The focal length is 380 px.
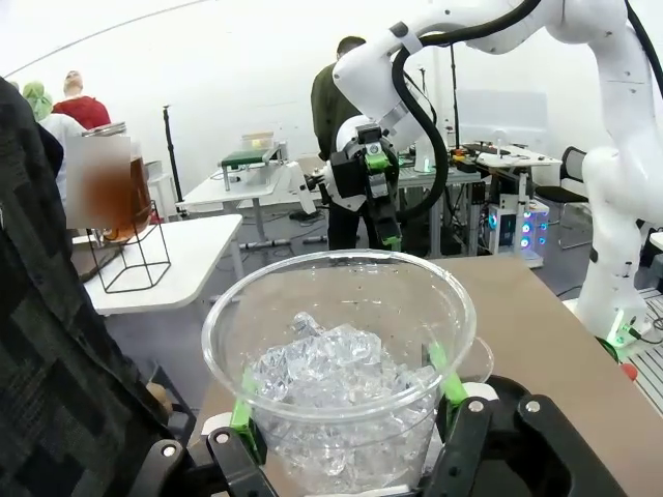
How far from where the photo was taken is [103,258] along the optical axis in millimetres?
935

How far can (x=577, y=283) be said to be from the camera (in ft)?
7.584

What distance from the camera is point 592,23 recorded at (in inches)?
15.37

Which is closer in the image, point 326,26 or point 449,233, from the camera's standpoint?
point 449,233

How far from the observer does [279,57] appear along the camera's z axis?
305.8cm

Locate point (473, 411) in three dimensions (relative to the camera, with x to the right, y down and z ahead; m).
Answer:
(0.042, 0.047, 0.100)

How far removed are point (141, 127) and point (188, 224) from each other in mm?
2848

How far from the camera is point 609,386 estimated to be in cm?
38.8

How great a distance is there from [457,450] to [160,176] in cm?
356.2

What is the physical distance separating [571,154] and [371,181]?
3318mm

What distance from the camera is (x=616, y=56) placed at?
0.422m

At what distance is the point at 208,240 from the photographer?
101.1 centimetres

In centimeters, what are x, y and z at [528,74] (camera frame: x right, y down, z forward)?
(182.9, -168.4, 288.1)

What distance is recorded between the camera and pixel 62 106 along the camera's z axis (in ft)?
6.129

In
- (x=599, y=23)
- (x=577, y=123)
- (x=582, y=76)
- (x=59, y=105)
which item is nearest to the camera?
(x=599, y=23)

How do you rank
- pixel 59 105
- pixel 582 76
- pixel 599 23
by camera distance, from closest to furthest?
pixel 599 23 → pixel 59 105 → pixel 582 76

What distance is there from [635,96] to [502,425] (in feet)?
2.142

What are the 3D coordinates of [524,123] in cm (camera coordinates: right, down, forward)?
(117.9, -80.4, 200.0)

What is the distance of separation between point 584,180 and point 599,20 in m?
0.361

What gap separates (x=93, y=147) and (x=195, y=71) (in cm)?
296.3

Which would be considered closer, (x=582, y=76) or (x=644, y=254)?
(x=644, y=254)

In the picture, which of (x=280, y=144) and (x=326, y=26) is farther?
(x=326, y=26)

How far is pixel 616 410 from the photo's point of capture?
34.8 cm
